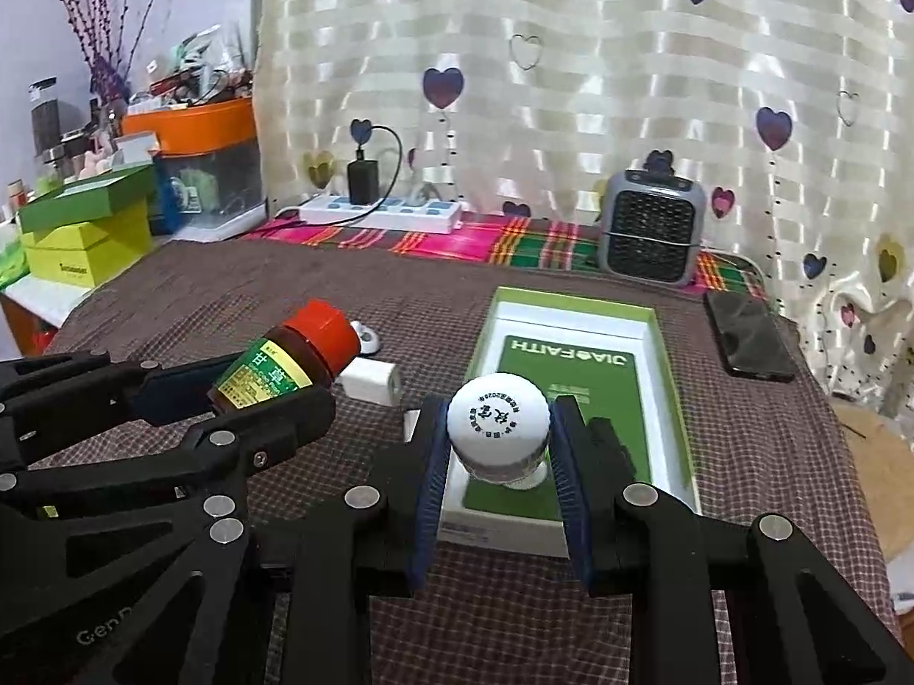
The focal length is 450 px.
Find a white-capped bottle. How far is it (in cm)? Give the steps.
Position in the image: (496, 421)
Edge pixels: (494, 484), (501, 373)
Size in pixels = √((501 - 494)² + (484 - 373)²) = 111 px
Real size ≈ 2.9 cm
Depth = focal length · real size / size in pixels = 450 · 2.9 / 111 = 11.8 cm
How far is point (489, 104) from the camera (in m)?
0.61
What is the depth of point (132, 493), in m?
0.07
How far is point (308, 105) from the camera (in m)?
0.68
